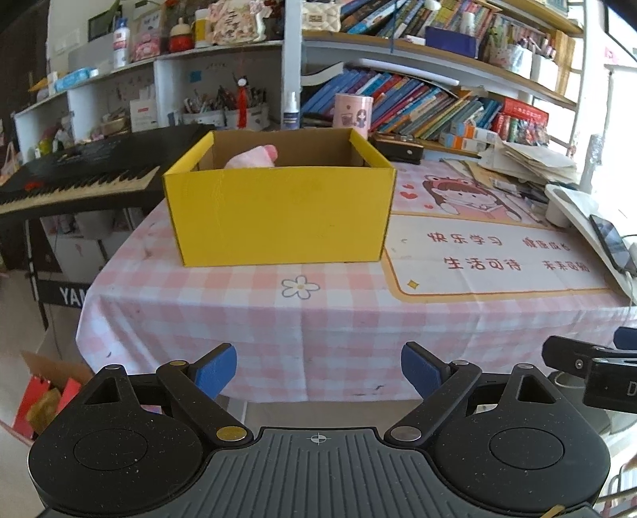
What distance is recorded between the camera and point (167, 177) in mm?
254

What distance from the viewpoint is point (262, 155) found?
319mm

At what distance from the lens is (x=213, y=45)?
0.580m

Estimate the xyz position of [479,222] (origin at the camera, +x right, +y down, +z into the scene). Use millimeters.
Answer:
(280, -91, 462)

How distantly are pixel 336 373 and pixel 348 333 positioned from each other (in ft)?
0.262

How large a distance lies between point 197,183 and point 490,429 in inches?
11.49

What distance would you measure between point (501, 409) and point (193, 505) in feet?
0.244

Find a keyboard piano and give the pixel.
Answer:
(80, 175)

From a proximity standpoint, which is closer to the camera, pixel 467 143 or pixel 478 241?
pixel 478 241

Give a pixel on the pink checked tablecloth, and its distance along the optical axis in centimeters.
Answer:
(318, 318), 29.3 centimeters

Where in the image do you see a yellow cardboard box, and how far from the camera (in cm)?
(278,215), 29.7 cm

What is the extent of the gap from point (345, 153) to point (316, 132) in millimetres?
59

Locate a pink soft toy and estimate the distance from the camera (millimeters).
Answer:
(250,157), 314 millimeters

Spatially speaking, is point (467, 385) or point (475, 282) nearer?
point (467, 385)

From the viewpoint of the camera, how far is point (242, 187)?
0.272 m

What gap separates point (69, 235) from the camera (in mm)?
929

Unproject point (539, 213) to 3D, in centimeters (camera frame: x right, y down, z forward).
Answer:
(50.4, -14.1, 53.8)

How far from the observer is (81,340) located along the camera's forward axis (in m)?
0.303

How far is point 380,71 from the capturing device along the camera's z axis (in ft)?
2.229

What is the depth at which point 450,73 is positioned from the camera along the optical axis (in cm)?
73.3

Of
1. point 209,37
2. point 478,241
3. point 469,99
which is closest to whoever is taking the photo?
point 478,241
